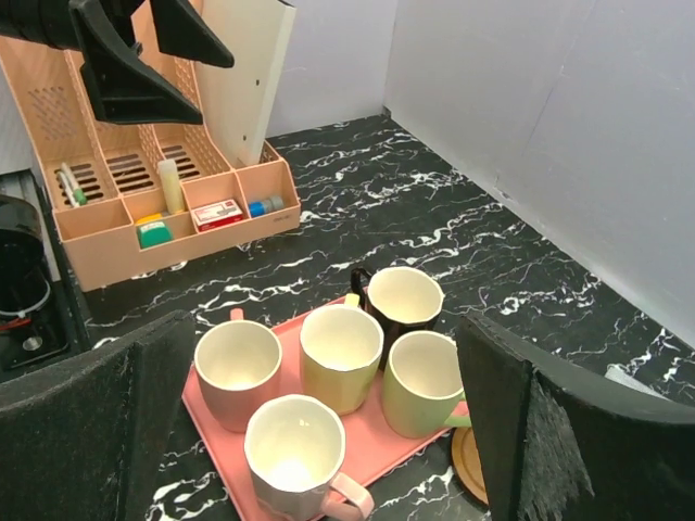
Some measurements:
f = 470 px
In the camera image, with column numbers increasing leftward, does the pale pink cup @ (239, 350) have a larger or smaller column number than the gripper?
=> larger
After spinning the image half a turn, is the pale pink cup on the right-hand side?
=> yes
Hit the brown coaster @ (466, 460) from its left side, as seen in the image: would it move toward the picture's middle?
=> no
